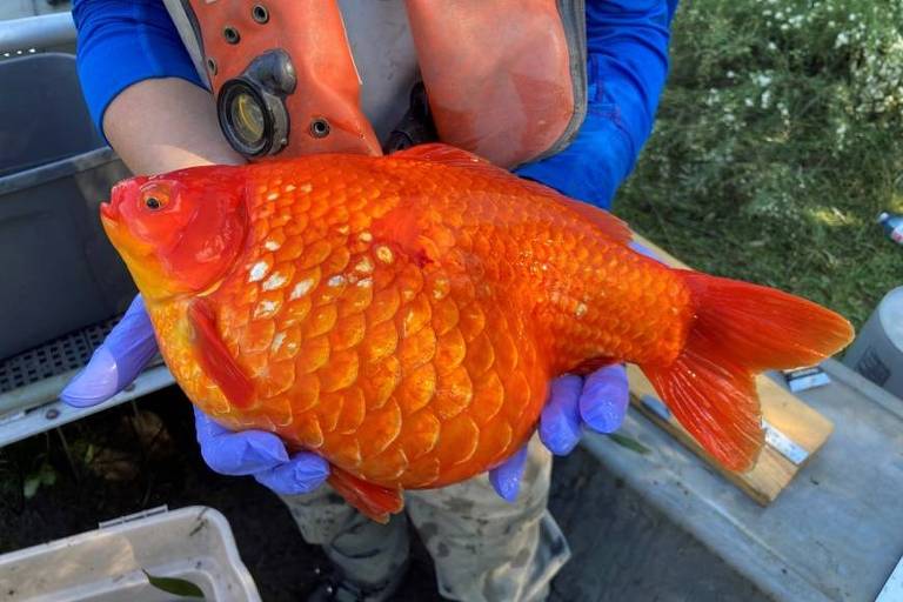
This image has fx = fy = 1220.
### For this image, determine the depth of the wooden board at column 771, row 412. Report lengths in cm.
103.7 cm

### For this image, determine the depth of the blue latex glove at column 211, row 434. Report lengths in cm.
71.5 cm

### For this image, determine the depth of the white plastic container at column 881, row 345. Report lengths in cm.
113.8 cm

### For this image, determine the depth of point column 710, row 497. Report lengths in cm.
100.5 cm

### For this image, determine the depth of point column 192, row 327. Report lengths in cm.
63.4 cm

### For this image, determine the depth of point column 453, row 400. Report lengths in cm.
64.0 cm

